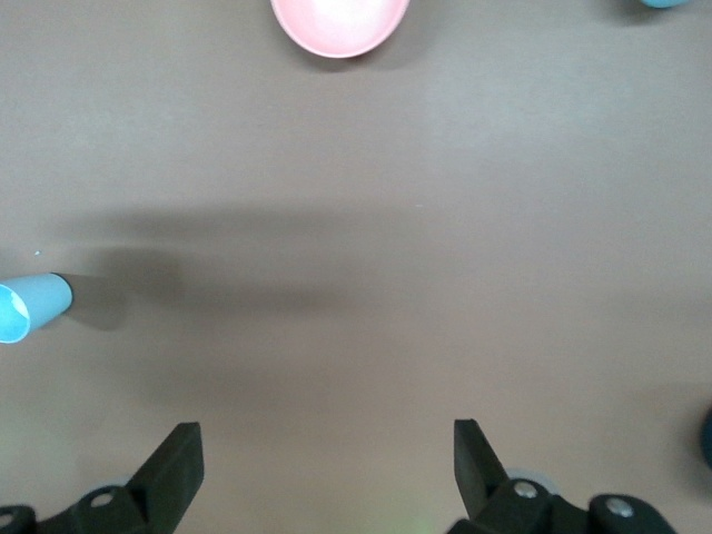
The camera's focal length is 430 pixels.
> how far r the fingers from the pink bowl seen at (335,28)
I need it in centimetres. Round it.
Approximately 42 centimetres.
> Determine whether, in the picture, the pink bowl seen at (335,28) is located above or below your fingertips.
Above.
